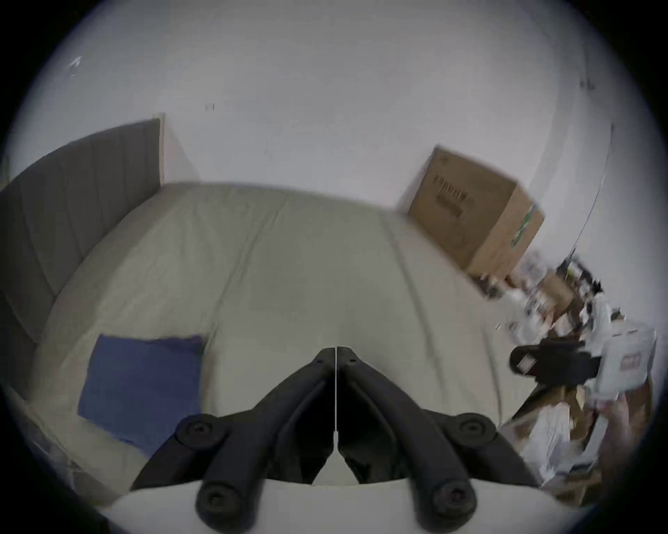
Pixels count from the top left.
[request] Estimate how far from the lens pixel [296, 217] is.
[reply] approx. 33 inches
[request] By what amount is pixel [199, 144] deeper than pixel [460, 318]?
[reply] approx. 4 inches
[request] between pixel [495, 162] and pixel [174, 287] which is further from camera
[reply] pixel [495, 162]
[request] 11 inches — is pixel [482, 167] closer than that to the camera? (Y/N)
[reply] N
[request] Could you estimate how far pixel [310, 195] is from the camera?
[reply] approx. 42 inches
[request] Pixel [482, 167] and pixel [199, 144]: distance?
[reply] approx. 55 inches
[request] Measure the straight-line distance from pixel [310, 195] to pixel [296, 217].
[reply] approx. 11 inches
